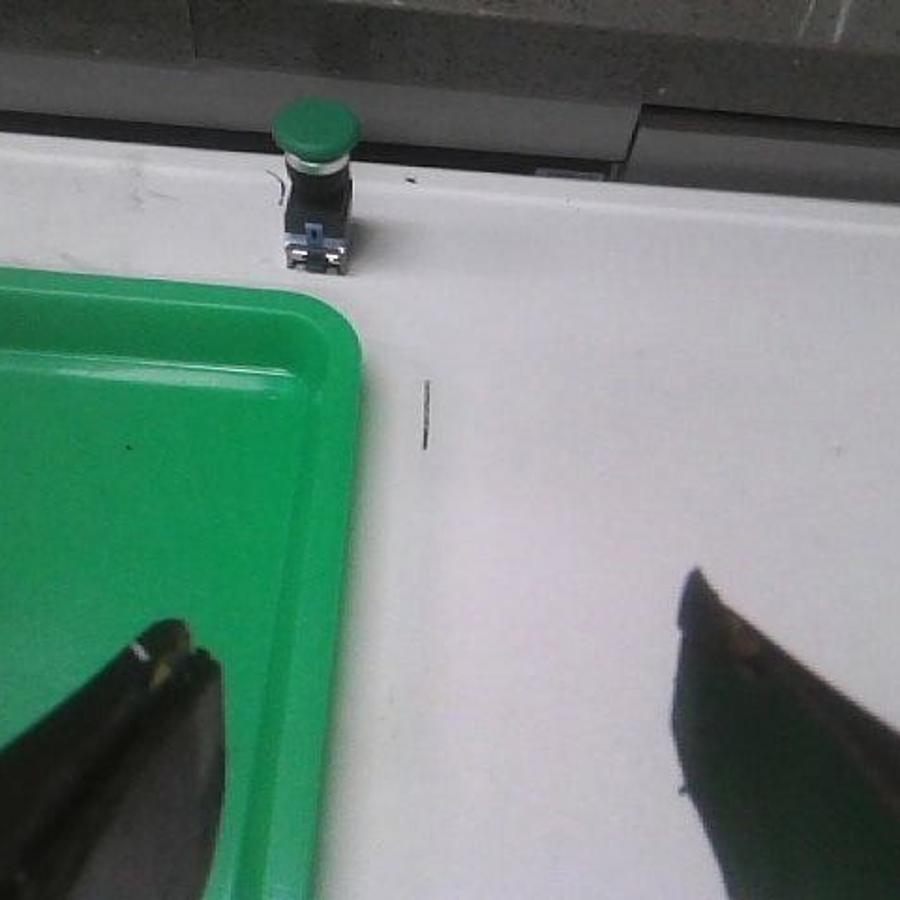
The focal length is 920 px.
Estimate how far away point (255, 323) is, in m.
0.400
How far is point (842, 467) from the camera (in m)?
0.414
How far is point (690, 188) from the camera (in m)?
0.521
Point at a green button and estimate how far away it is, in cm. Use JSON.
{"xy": [314, 130], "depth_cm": 40.1}
